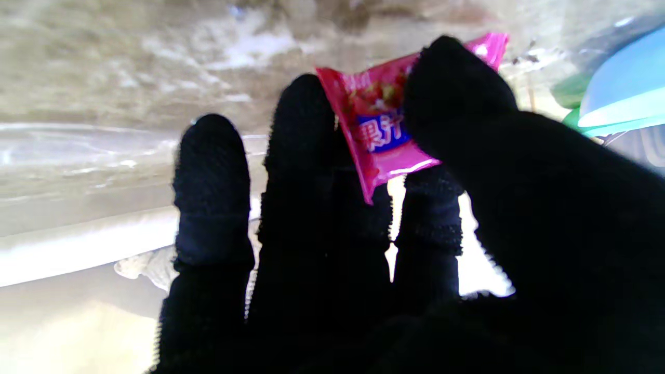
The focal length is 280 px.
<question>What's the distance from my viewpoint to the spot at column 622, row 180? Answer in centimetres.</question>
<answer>approximately 4 cm</answer>
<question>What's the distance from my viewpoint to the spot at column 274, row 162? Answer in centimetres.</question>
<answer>approximately 9 cm</answer>
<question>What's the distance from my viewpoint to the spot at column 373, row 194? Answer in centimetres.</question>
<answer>approximately 10 cm</answer>
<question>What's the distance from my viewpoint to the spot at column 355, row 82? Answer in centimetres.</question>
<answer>approximately 9 cm</answer>
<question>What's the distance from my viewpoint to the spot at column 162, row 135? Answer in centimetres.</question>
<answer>approximately 14 cm</answer>
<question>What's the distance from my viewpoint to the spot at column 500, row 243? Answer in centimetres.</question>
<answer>approximately 5 cm</answer>
